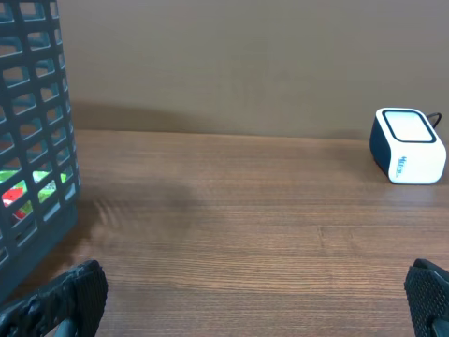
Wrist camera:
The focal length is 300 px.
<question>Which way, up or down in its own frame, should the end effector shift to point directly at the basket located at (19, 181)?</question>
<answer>down</answer>
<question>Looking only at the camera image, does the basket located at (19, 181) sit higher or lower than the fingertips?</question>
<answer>higher</answer>
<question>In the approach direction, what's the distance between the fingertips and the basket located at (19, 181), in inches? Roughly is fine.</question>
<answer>about 6 inches</answer>
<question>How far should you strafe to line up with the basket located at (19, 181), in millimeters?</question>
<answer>left: 209 millimeters</answer>
